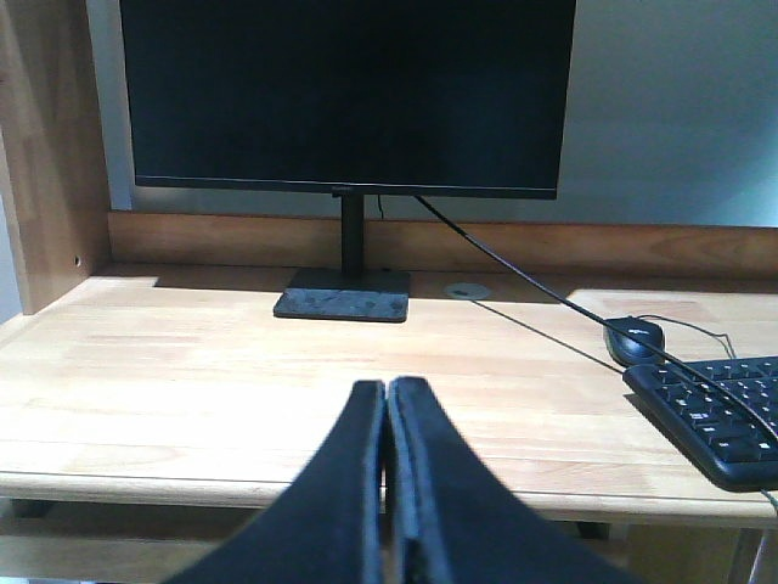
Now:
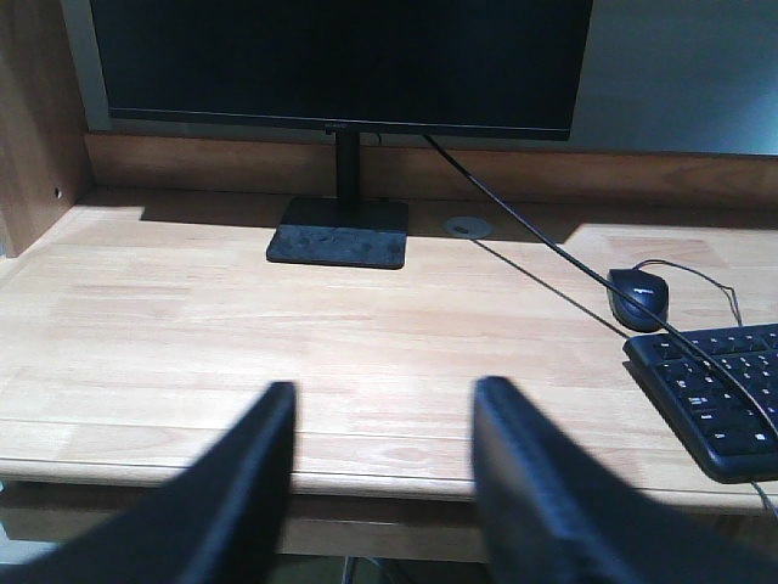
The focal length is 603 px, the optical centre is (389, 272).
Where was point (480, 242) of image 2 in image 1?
[479, 303]
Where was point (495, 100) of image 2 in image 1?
[487, 163]
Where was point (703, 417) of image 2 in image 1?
[705, 430]
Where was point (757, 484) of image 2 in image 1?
[768, 493]
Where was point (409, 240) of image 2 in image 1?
[411, 301]
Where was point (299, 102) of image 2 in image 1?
[309, 168]
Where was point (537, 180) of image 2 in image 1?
[531, 251]
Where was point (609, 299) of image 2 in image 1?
[607, 344]
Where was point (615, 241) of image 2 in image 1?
[609, 302]
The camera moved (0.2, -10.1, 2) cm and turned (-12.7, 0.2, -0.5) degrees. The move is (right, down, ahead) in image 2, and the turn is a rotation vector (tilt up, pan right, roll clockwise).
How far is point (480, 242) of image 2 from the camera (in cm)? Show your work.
In image 1: (479, 303)
Lens distortion: small
Without the rotation = (479, 303) rotated by (12.7, -0.2, 0.5) degrees = (478, 169)
Parallax in y = 169 − 242 = -73 px
Pixels from centre = 169 − 272 = -103 px
Depth = (focal length × move down − pixels from centre × move ahead) ÷ parallax = (603 × (-10.1) − (-103) × 2) ÷ (-73) = (-6090.3 − (-206)) ÷ (-73) = -5884.3 ÷ (-73) = 80.6 cm
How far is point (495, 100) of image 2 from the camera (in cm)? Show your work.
In image 1: (487, 163)
Lens distortion: small
Without the rotation = (487, 163) rotated by (12.7, -0.2, 0.5) degrees = (493, 18)
Parallax in y = 18 − 100 = -82 px
Pixels from centre = 18 − 272 = -254 px
Depth = (focal length × move down − pixels from centre × move ahead) ÷ parallax = (603 × (-10.1) − (-254) × 2) ÷ (-82) = (-6090.3 − (-508)) ÷ (-82) = -5582.3 ÷ (-82) = 68.1 cm
